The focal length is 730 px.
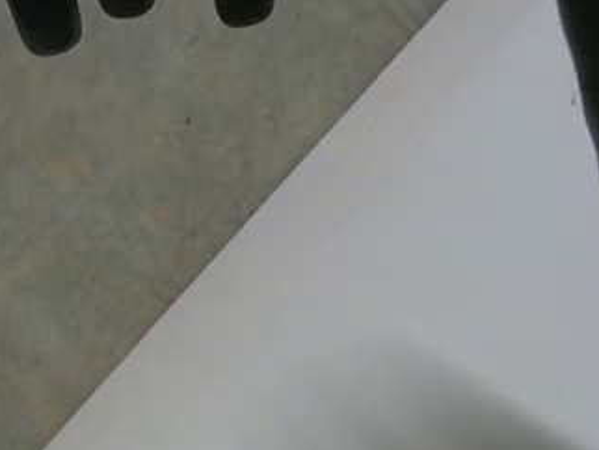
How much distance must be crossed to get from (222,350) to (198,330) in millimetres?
60

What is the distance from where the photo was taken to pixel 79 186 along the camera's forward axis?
60.0 centimetres

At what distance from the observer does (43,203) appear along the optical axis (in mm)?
592

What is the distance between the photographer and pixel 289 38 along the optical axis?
2.105ft

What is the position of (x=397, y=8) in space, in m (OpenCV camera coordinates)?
(0.088, -0.196, 0.672)

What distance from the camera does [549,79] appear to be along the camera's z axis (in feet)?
1.492

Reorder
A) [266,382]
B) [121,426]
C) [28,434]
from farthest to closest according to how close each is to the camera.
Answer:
[28,434] → [121,426] → [266,382]

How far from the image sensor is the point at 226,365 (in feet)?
1.605

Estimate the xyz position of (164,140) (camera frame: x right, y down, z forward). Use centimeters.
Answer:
(-11.5, -7.2, 61.8)

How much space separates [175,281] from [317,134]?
182 mm

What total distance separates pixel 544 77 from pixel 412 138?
10.4 cm

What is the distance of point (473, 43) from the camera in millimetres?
570

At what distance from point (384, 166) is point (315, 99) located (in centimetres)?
15.1

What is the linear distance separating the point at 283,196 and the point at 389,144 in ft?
0.395

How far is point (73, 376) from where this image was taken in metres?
0.621

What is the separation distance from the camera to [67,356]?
61.8cm

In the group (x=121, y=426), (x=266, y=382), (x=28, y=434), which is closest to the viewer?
(x=266, y=382)

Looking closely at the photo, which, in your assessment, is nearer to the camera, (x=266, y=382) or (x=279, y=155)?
(x=266, y=382)

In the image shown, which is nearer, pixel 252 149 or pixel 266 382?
pixel 266 382

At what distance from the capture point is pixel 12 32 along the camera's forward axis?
1.847 ft

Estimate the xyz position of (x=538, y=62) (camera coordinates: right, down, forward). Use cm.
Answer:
(15.3, -10.5, 48.0)

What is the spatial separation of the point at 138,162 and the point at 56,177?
0.224ft

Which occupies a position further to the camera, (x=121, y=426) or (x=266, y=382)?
(x=121, y=426)
